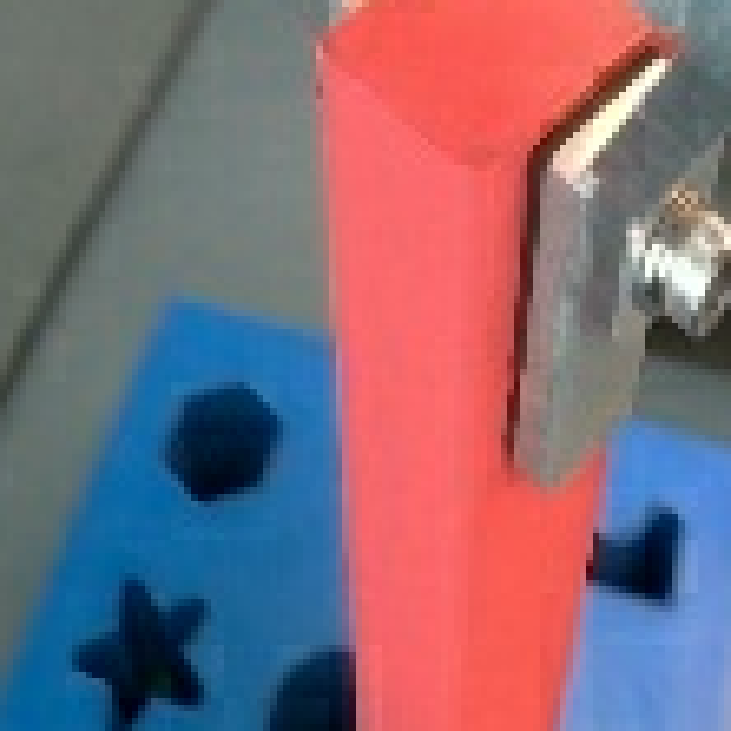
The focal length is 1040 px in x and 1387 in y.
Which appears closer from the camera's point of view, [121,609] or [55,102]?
[121,609]

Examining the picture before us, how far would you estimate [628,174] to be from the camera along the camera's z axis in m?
0.113

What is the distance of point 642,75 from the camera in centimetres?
12.6

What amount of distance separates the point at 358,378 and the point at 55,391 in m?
0.336

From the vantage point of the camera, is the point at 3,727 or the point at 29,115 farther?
the point at 29,115

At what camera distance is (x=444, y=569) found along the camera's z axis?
0.157m

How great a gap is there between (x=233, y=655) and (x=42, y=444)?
153 millimetres

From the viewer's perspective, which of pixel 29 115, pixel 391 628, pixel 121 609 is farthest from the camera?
pixel 29 115

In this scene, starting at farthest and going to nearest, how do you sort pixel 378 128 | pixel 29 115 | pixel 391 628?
pixel 29 115 → pixel 391 628 → pixel 378 128

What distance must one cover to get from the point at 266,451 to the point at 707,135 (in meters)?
0.304

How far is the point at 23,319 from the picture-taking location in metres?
0.478

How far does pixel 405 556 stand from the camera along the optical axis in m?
0.166

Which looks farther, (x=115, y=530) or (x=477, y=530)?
(x=115, y=530)

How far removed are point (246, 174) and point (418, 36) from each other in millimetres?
406

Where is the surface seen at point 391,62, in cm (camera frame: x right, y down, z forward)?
(0.3, -2.6, 12.6)

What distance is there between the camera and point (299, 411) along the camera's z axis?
38.4 centimetres

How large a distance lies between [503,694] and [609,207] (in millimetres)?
97

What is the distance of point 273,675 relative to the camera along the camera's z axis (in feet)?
1.078

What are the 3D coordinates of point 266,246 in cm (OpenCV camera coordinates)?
(-4.6, -4.1, 50.1)

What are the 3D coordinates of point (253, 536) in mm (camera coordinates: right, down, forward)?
(-38, 45, 356)

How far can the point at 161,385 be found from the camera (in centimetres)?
39.3

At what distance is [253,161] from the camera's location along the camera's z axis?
533 mm

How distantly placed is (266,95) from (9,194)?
14.0cm
